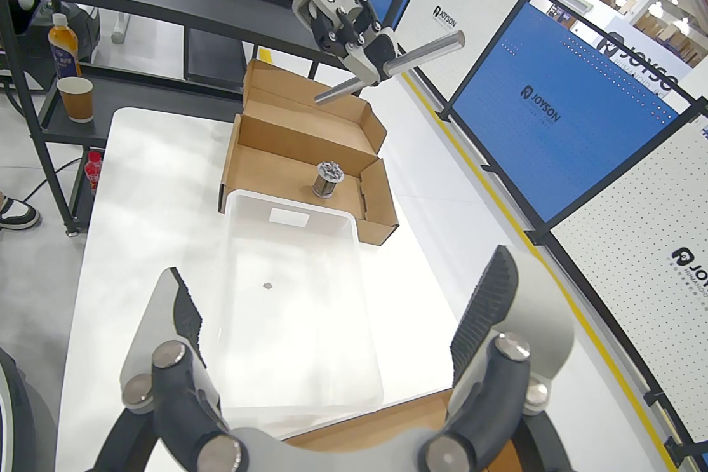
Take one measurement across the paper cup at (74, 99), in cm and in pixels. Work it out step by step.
Physical size ≈ 10.3 cm
Edges: (74, 77), (74, 121)
Size in the image = 121 − 77 = 44 px
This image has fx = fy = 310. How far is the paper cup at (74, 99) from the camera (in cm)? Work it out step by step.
Distance = focal length × physical size ÷ size in the image = 310 × 10.3 ÷ 44 = 72.6 cm
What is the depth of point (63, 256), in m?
1.021
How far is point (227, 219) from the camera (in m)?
0.425
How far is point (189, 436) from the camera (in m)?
0.062
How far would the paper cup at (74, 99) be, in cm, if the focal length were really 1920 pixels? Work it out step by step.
Distance = focal length × physical size ÷ size in the image = 1920 × 10.3 ÷ 44 = 449.5 cm
